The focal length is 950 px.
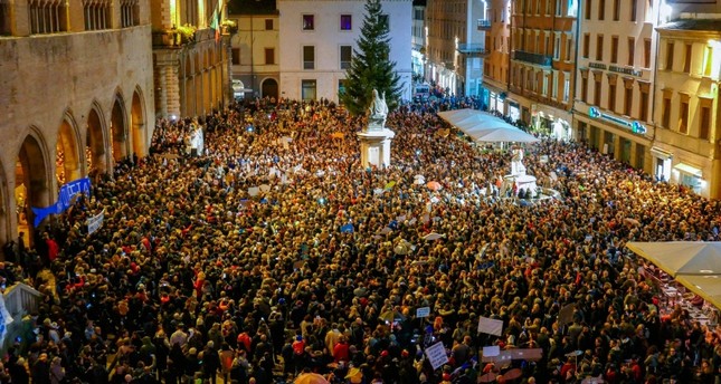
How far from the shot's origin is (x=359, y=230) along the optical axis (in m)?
26.6

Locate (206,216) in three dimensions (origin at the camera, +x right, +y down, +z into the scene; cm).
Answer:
(-463, 72, 2856)

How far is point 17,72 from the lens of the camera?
2745 centimetres

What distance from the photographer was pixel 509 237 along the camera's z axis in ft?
85.2

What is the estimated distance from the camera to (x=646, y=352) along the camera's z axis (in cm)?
1758

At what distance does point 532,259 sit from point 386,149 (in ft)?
61.7

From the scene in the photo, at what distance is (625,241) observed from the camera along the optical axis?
2598cm

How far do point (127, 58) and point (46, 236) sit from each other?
1666 centimetres

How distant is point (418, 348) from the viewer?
17969 millimetres

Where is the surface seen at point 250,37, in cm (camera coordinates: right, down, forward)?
(-900, -1272, 7812)

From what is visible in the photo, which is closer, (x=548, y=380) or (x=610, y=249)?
(x=548, y=380)

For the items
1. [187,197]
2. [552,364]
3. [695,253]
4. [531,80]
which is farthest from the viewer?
[531,80]

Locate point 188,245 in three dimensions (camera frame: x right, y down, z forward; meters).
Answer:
(-4.40, 1.36, 24.28)

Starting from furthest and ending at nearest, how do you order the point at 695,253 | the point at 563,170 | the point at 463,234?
the point at 563,170
the point at 463,234
the point at 695,253

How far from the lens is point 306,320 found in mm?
18719

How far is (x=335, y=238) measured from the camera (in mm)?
24938

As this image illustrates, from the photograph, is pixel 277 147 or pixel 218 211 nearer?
pixel 218 211

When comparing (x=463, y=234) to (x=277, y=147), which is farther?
(x=277, y=147)

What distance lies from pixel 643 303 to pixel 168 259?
10.9 m

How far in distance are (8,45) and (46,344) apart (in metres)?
12.7

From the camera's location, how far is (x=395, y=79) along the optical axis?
68.2m

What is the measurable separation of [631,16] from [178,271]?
32.6 metres

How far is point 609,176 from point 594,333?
61.8 feet
